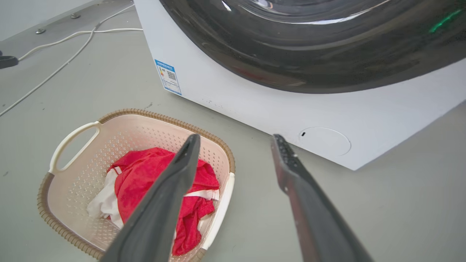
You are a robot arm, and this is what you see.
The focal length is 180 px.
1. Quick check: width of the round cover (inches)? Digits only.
4.7
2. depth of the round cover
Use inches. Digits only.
17.1
